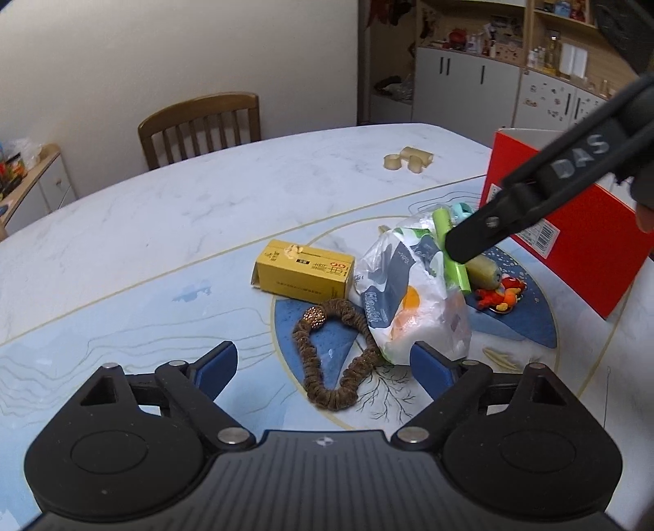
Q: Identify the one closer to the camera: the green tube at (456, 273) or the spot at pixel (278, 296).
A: green tube at (456, 273)
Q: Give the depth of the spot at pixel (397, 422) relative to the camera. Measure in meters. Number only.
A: 0.163
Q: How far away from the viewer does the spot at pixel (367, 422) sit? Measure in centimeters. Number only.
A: 16.4
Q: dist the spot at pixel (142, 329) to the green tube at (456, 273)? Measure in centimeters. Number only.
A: 23.8
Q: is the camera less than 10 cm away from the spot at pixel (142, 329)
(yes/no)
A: no
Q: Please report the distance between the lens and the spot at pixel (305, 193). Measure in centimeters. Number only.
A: 36.7
